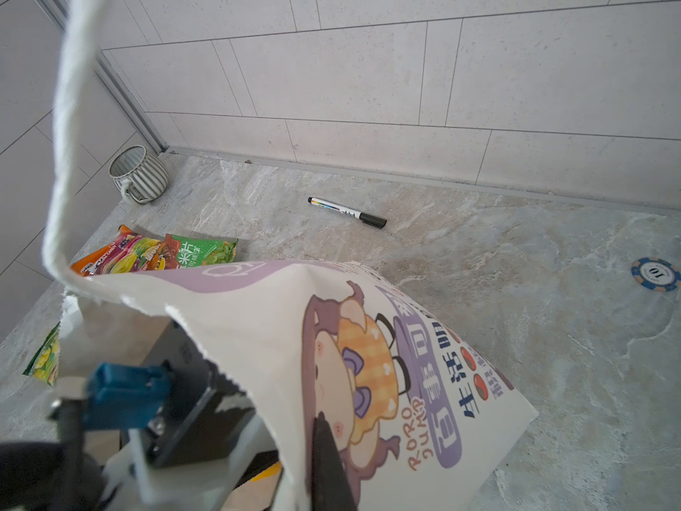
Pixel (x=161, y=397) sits 8.2 centimetres from the camera.
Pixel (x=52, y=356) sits 40.5 centimetres from the camera.
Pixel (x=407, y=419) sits 12.9 centimetres from the camera.
